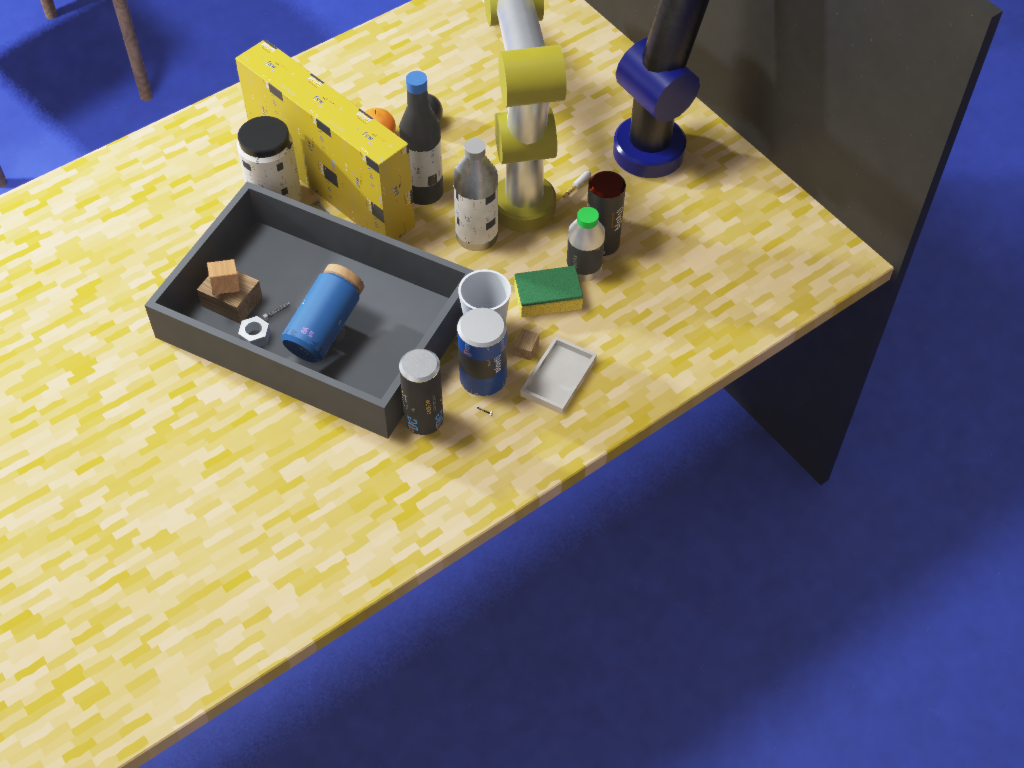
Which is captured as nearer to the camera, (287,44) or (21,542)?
(21,542)

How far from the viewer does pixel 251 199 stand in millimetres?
2070

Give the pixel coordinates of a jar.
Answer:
(323, 313)

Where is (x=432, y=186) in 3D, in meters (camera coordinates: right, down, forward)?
(-0.120, -0.298, 2.106)

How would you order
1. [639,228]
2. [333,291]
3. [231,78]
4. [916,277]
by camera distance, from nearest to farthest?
[333,291], [639,228], [916,277], [231,78]

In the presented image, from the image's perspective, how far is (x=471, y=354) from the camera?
1852 mm

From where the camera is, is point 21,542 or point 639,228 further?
point 639,228

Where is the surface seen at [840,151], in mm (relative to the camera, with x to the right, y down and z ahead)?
(479, -339, 2035)

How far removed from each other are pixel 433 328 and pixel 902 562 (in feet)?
3.481

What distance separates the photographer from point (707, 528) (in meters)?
2.516

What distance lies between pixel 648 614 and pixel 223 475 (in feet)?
2.893

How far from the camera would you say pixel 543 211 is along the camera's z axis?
2081mm

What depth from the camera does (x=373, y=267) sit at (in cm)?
205.7

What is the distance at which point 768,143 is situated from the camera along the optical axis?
85.51 inches

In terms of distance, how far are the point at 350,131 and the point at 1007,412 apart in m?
1.422

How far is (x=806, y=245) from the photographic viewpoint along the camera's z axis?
6.863 feet

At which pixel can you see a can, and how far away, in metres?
(421, 391), 1.804 metres

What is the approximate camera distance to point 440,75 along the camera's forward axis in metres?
2.297

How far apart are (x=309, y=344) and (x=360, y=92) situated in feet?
1.874
